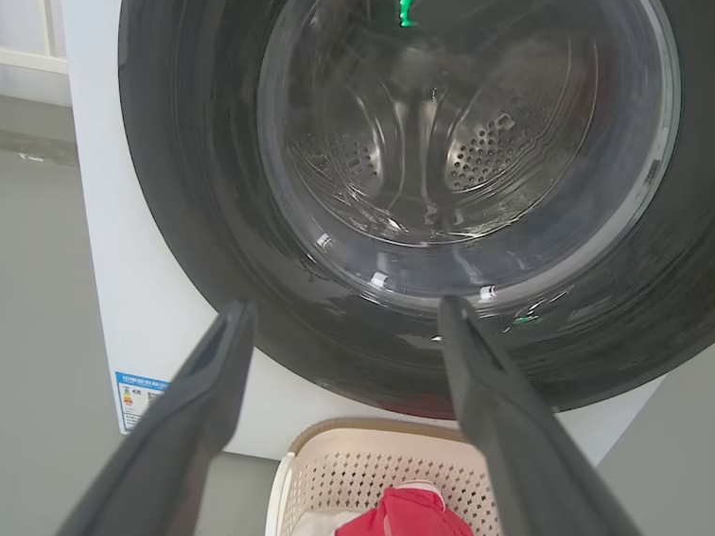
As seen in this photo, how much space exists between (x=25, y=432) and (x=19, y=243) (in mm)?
422

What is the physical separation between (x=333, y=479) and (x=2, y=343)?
515 millimetres

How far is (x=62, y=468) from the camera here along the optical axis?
0.530 m

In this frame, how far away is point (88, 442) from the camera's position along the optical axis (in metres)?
0.565

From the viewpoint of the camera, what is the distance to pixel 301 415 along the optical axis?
1.807 ft

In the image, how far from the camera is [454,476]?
558 mm

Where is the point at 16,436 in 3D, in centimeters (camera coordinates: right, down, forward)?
(-42.0, 20.8, 54.8)

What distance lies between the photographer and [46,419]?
575 mm

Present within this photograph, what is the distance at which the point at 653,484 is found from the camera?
2.465 ft

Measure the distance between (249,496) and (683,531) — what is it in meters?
0.648

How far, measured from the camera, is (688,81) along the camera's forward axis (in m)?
0.324

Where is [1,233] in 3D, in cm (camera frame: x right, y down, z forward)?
(-65.9, -6.3, 82.7)

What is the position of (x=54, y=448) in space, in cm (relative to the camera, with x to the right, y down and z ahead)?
(-37.1, 22.2, 54.8)

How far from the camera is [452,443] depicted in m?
0.535

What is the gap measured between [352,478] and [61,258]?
651 mm

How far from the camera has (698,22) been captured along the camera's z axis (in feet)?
1.012

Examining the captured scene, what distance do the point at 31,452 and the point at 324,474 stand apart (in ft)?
1.162
